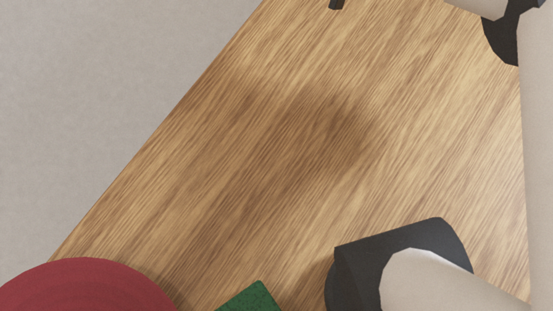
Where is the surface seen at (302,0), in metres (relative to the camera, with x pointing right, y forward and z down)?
(0.028, 0.592, -0.164)

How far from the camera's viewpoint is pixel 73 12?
160.2 cm

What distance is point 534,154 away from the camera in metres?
0.27

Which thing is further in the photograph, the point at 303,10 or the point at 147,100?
the point at 147,100

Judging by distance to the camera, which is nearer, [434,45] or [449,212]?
[449,212]

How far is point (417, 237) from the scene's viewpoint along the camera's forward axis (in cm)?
37.5

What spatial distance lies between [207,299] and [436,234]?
0.21m

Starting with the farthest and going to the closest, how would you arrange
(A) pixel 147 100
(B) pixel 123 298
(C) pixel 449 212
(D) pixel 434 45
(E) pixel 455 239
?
(A) pixel 147 100, (D) pixel 434 45, (C) pixel 449 212, (B) pixel 123 298, (E) pixel 455 239

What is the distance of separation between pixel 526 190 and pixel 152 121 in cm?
130.4

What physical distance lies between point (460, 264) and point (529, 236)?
0.402 feet

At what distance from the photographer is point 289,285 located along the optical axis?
490 mm

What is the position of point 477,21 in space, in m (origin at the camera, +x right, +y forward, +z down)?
(0.210, 0.585, -0.141)

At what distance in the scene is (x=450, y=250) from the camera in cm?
36.6

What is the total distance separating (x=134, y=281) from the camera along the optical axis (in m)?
0.47

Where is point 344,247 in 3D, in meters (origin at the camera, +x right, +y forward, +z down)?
(0.046, 0.384, 0.063)

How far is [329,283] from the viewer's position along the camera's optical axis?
458mm

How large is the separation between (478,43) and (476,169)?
138 millimetres

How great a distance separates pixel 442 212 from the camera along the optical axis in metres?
0.51

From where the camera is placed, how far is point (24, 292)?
469mm

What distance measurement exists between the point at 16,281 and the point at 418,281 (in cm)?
33.5

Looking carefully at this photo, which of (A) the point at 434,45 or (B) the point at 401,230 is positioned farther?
(A) the point at 434,45

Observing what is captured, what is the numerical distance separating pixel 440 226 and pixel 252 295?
0.17 m

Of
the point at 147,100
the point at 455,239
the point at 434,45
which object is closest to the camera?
the point at 455,239
